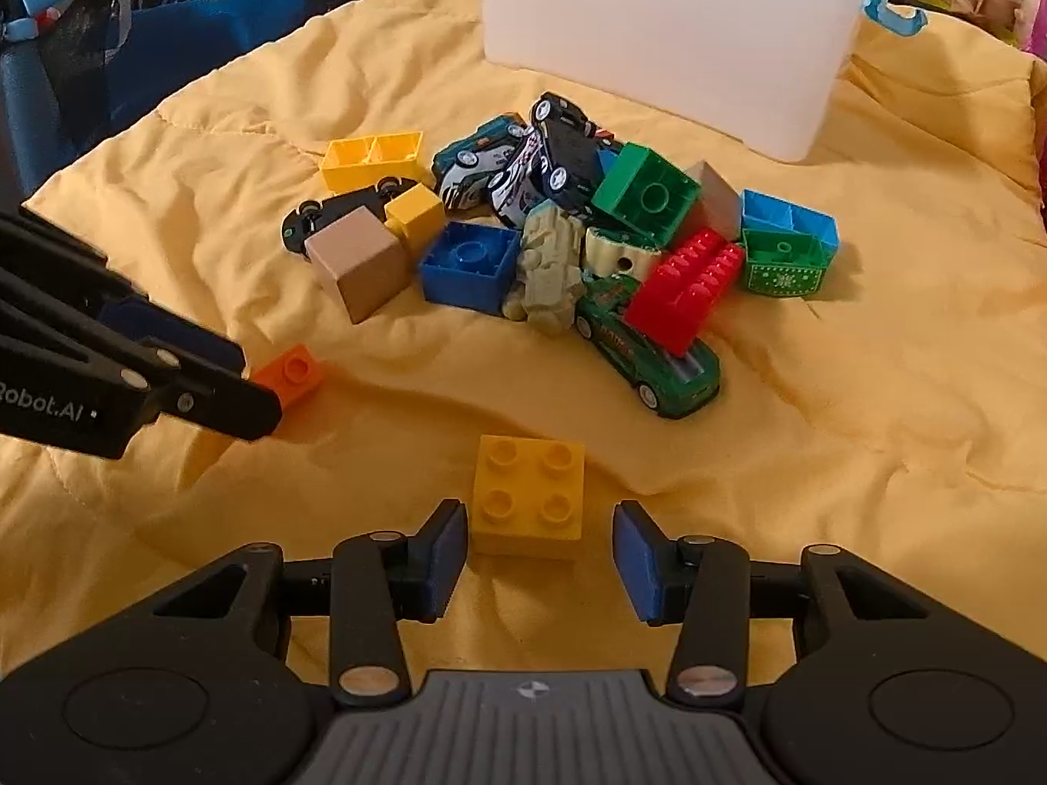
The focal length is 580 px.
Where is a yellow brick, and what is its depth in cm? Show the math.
Pixel: (528, 494)
Edge pixels: (522, 556), (532, 438)
Apparent size = √((532 − 522)² + (556 − 438)²) = 118 px
Physical size ≈ 3.5 cm
Distance from the camera = focal length × physical size ÷ apparent size = 580 × 3.5 ÷ 118 = 17.2 cm
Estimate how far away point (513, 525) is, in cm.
15.5
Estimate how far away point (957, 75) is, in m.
0.306
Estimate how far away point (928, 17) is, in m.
0.329
